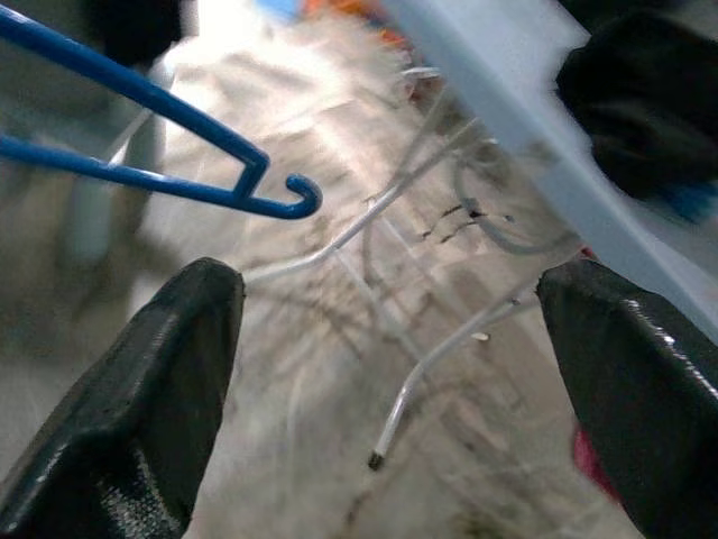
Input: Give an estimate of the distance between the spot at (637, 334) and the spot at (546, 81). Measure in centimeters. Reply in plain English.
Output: The spot at (637, 334) and the spot at (546, 81) sit about 56.6 centimetres from each other.
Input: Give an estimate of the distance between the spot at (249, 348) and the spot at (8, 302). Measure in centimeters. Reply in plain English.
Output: The spot at (249, 348) and the spot at (8, 302) sit about 43.2 centimetres from each other.
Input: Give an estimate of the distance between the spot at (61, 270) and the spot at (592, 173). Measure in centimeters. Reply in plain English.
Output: The spot at (61, 270) and the spot at (592, 173) sit about 90.1 centimetres from each other.
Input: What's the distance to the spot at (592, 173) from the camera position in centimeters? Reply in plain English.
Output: The photo places the spot at (592, 173) at a depth of 45.0 centimetres.
